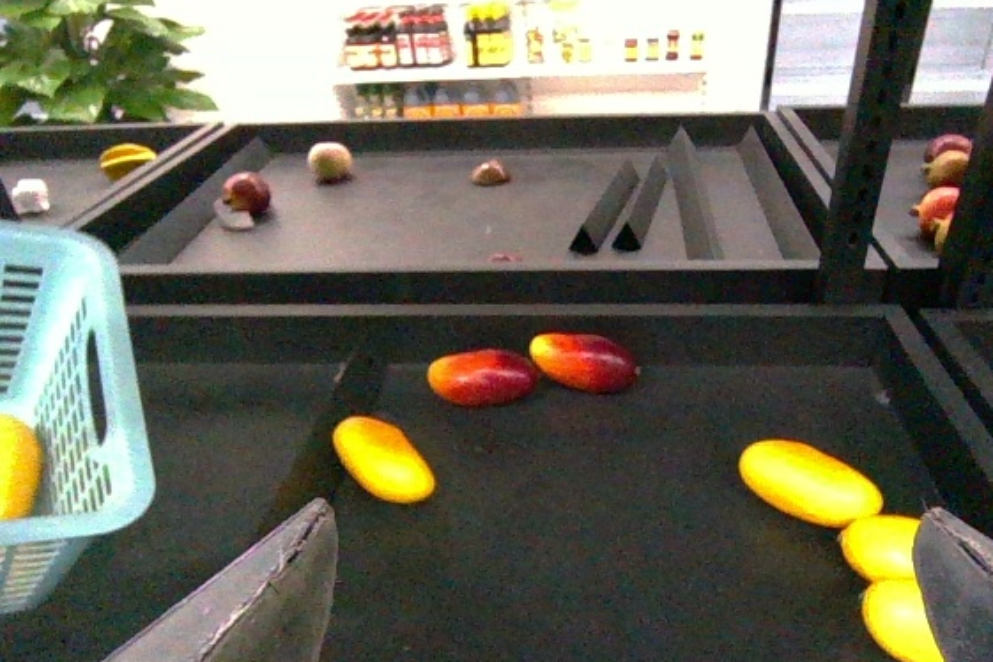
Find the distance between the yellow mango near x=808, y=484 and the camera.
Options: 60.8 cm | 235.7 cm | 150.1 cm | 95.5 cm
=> 60.8 cm
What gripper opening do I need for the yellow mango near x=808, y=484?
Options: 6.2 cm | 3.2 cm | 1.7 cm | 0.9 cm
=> 6.2 cm
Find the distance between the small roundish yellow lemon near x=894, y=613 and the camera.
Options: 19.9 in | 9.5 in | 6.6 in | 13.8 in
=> 19.9 in
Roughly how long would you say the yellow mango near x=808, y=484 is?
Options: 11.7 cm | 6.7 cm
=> 11.7 cm
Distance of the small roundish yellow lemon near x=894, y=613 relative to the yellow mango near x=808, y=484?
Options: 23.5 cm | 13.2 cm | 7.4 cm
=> 13.2 cm
